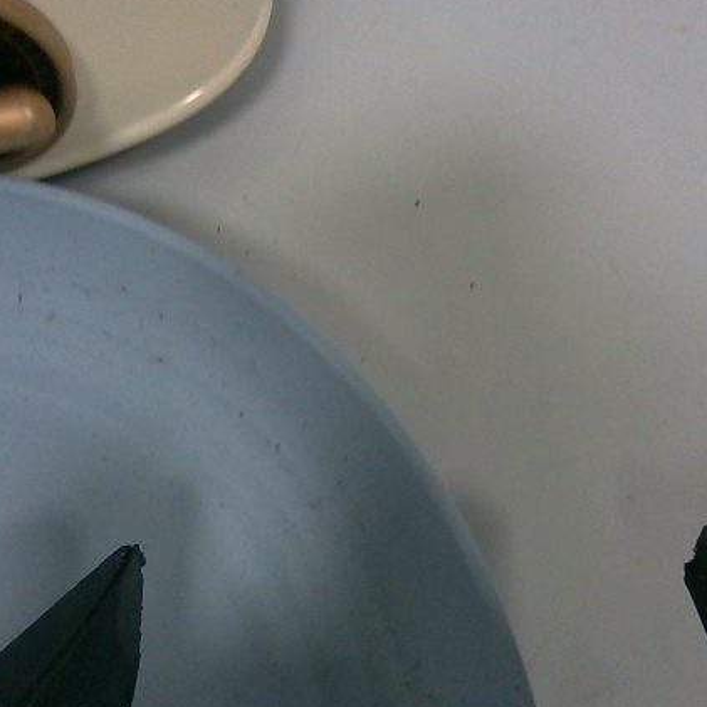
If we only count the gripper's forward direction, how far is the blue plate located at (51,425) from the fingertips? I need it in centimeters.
Approx. 3.1cm.
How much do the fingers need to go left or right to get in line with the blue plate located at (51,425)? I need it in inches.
Roughly 2.4in left.
